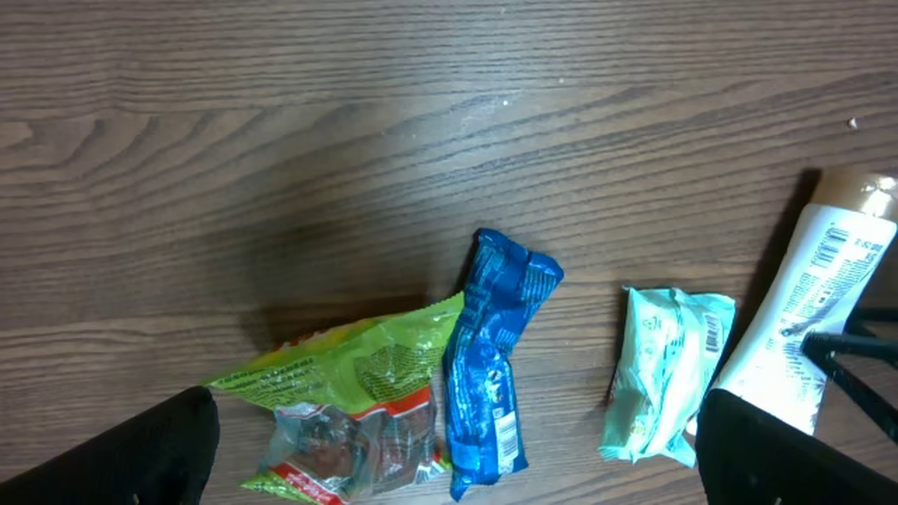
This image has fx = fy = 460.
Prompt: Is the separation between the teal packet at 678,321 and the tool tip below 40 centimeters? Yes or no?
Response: Yes

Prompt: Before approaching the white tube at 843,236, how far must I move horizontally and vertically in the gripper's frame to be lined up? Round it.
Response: 25 centimeters to the right, 4 centimeters down

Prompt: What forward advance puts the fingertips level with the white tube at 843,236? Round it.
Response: Approximately 19 centimeters

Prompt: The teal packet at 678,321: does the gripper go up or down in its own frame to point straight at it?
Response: Down

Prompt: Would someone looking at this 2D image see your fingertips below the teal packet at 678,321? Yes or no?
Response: Yes

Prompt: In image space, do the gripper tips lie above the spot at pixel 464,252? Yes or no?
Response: No

